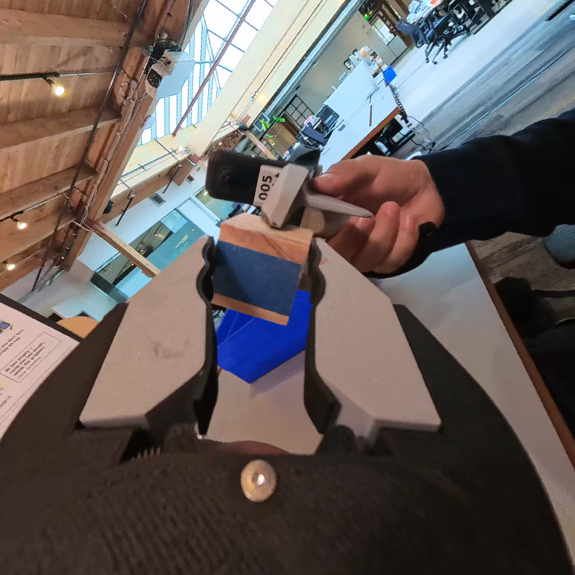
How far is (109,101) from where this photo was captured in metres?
4.216

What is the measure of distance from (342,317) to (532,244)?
160.1 centimetres

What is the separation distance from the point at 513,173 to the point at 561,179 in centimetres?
4.1

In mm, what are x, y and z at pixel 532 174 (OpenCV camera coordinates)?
(204, -98, 271)

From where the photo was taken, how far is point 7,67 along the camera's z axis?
8.437 ft

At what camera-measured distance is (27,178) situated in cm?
401.6

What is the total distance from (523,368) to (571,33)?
11.442ft

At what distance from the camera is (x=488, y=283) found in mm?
337

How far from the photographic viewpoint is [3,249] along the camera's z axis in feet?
14.905

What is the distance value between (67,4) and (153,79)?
950mm

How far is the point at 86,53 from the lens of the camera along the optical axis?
3.244 meters

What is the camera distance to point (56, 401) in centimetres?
6.3

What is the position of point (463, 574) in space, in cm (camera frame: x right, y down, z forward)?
(2.3, 3.8, 4.6)

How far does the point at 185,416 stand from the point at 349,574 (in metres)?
0.042

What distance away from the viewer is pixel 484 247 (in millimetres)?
1542

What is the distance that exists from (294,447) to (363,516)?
14.15 inches

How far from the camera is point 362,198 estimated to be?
238 millimetres

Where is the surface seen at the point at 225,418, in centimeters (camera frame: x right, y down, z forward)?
(-11.8, 23.4, 56.4)
